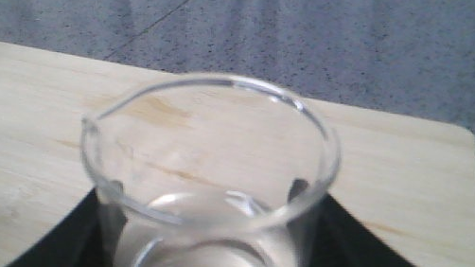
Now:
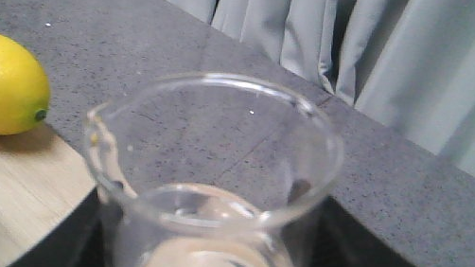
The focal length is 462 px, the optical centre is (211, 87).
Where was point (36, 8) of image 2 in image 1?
out of view
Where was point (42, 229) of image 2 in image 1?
out of view
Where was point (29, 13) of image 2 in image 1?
out of view
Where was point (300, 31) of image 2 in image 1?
out of view
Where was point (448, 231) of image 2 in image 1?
out of view
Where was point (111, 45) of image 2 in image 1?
out of view
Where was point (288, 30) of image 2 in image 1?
out of view
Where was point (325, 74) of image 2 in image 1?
out of view
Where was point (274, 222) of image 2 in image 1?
moved
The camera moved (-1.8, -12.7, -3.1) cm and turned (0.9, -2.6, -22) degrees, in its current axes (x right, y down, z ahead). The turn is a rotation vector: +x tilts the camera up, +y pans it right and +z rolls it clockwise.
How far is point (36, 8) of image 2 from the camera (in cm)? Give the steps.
Match in image 1: out of view, so can't triangulate
Estimated depth ≈ 55.6 cm
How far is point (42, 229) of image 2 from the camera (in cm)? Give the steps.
Match in image 1: out of view, so can't triangulate
Estimated depth ≈ 27.4 cm
